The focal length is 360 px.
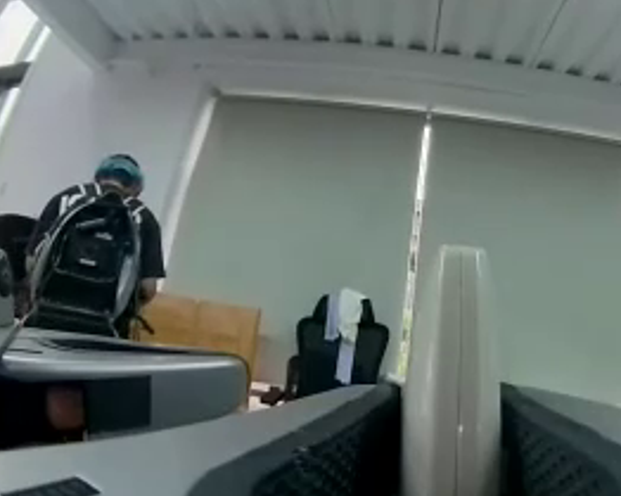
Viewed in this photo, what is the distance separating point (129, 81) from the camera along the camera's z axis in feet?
11.449

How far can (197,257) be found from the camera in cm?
318.7

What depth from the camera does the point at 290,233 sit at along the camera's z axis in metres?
3.016

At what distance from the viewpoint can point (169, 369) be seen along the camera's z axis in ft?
0.585

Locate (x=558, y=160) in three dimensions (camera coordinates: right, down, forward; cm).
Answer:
(208.9, -75.3, 252.1)

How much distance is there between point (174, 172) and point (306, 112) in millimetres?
1246

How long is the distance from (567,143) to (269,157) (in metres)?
2.677

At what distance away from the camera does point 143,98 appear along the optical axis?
133.90 inches

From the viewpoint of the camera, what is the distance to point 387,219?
9.300ft

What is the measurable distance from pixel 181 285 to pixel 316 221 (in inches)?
49.88

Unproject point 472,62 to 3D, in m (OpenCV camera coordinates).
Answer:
(1.259, -1.551, 2.522)

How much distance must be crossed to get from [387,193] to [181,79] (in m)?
2.235

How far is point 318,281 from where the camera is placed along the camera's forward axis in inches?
114.19

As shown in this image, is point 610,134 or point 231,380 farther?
point 610,134

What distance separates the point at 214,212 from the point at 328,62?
62.09 inches

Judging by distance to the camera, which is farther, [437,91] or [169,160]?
[169,160]

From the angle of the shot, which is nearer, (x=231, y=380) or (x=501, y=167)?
(x=231, y=380)

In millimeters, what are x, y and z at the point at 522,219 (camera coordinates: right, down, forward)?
(1689, -212, 2547)

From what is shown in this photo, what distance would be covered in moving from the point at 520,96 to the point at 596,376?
2.458 metres

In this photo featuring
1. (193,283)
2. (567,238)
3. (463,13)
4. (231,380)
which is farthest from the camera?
(193,283)

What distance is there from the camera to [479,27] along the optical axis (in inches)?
84.85

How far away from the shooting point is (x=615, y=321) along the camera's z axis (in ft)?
7.256

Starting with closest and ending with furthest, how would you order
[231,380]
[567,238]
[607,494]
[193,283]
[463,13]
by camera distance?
1. [607,494]
2. [231,380]
3. [463,13]
4. [567,238]
5. [193,283]
